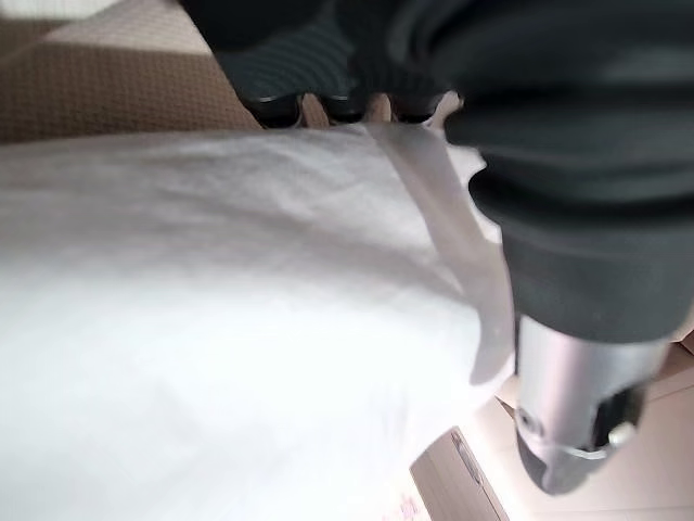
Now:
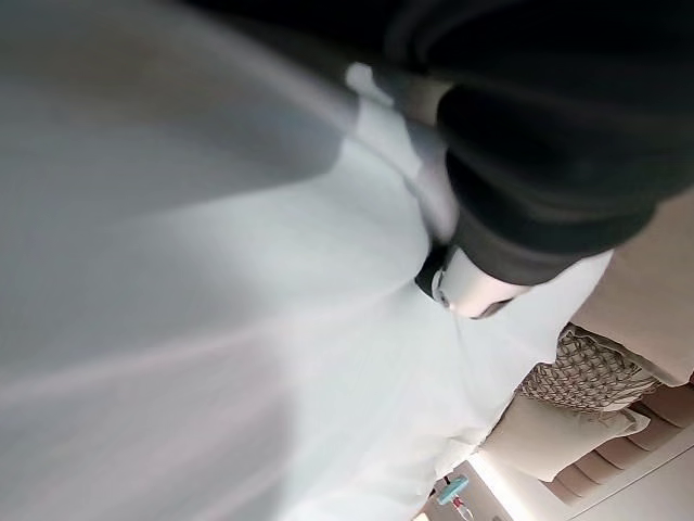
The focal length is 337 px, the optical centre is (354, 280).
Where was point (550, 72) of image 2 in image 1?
on the gripper
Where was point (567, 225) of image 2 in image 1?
on the gripper
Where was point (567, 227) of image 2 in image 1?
on the gripper
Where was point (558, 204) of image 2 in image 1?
on the gripper
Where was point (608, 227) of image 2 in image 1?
on the gripper
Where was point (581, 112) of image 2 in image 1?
on the gripper
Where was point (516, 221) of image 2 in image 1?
on the gripper
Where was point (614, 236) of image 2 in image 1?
on the gripper
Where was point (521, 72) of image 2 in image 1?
on the gripper
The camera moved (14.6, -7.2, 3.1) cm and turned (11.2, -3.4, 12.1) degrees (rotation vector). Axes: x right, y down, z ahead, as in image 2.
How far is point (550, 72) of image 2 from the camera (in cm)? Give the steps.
In image 1: it moves with the camera, so can't triangulate
Depth by eye ~ 6.0 cm
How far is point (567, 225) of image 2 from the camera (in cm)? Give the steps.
In image 1: it moves with the camera, so can't triangulate
Depth by eye ~ 8.9 cm
